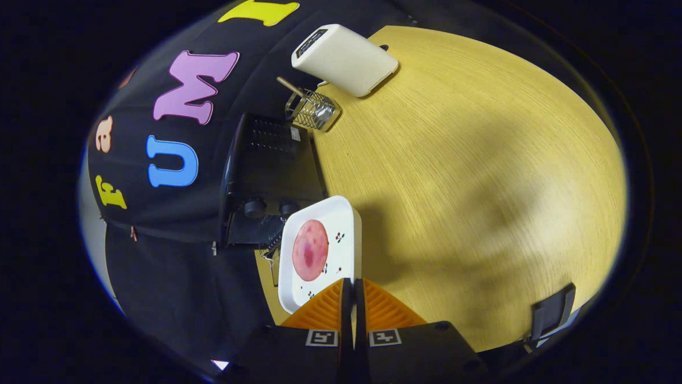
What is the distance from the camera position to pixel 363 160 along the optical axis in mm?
322

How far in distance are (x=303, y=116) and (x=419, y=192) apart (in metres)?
0.32

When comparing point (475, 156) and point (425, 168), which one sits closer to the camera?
point (475, 156)

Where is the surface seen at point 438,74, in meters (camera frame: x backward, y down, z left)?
(-0.214, -0.222, -0.149)

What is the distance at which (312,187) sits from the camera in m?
0.35

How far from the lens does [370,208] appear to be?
293mm

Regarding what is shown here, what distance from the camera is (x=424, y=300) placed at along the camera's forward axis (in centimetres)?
19.2

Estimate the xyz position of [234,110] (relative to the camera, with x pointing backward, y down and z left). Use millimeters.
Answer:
(-597, -377, 431)

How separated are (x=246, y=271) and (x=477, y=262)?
1265 mm

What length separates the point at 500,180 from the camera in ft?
0.49

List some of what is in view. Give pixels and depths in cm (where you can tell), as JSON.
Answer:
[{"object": "wooden table", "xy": [471, 161], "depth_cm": 17.9}, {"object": "white square plate", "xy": [344, 218]}, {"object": "white box-shaped appliance", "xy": [345, 59]}, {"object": "black toaster oven", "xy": [270, 161], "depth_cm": 32.1}, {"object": "wire basket", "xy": [312, 110]}]

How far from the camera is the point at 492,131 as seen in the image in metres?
0.16

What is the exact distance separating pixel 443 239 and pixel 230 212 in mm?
325

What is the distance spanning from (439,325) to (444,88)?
312 mm

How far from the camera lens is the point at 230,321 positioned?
0.76 meters

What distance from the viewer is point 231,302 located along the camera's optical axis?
84.9 centimetres

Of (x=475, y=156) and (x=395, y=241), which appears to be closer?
(x=475, y=156)
